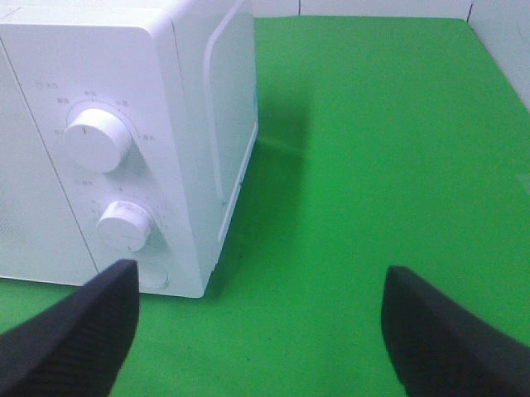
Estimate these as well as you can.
Distance between end-effector fingertips and the round button @ 98,141? Don't use digits.
seventeen centimetres
